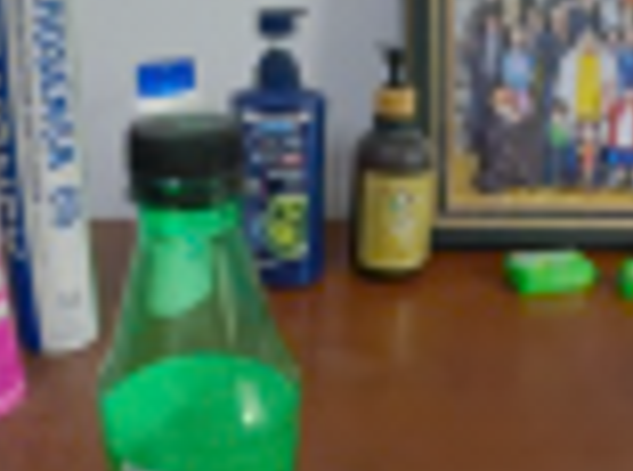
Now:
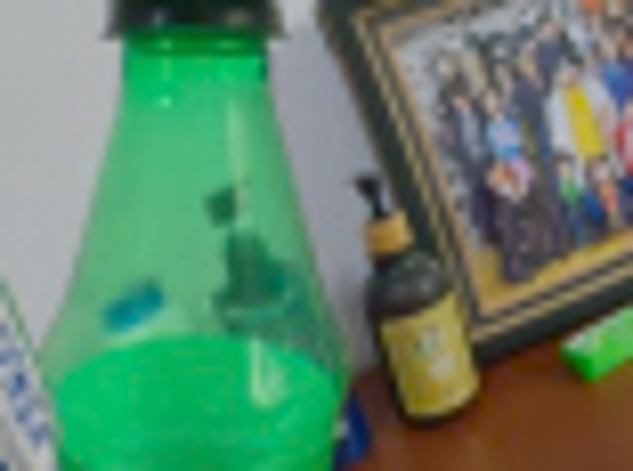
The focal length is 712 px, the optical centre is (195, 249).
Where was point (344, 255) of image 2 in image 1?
[354, 113]
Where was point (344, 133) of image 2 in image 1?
[385, 6]
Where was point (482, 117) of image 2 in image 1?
[505, 44]
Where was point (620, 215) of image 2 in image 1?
[592, 175]
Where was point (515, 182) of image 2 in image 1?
[513, 108]
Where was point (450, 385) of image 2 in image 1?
[405, 249]
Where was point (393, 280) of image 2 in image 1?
[388, 140]
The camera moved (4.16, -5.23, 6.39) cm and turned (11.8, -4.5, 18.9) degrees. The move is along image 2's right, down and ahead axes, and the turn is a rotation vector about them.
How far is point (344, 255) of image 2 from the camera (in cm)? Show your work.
In image 1: (354, 113)
Lens distortion: small
With the camera's turn undone = (354, 113) rotated by (-11.8, 4.5, -18.9) degrees = (379, 205)
Shift in y = 205 - 255 = -50 px
Pixels from centre = 205 - 249 = -44 px
Depth = (focal length * move down - pixels from centre * move ahead) / shift = (712 * (-5.23) - (-44) * 6.39) / (-50) = (-3723.76 - (-281.16)) / (-50) = -3442.6 / (-50) = 68.9 cm
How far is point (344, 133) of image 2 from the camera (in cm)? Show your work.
In image 1: (385, 6)
Lens distortion: too large to triangulate
Depth ≈ 65.8 cm
